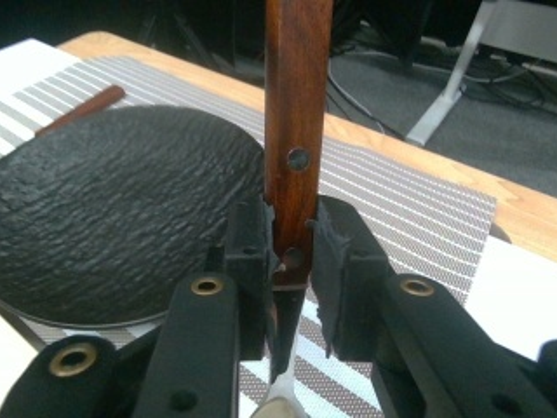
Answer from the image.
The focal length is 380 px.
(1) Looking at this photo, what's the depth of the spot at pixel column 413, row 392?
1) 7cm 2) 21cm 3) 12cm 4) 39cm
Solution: 1
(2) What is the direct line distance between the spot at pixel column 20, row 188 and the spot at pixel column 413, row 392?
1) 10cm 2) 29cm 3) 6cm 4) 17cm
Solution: 2
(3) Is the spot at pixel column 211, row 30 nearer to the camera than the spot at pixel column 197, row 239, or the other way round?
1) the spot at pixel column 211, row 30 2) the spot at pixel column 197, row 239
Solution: 2
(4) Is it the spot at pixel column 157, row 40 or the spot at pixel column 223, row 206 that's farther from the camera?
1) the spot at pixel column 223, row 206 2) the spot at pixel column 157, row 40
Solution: 2
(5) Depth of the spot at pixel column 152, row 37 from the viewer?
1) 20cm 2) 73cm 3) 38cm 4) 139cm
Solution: 4
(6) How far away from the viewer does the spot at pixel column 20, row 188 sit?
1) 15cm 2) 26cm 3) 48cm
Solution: 2
